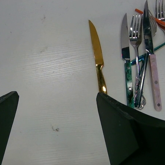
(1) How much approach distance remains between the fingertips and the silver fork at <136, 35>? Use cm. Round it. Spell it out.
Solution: twenty centimetres
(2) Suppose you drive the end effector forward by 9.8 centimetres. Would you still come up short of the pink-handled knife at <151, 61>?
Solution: yes
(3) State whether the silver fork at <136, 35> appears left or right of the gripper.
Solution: right
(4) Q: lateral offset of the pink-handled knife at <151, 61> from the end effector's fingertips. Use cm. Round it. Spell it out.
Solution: nineteen centimetres to the right
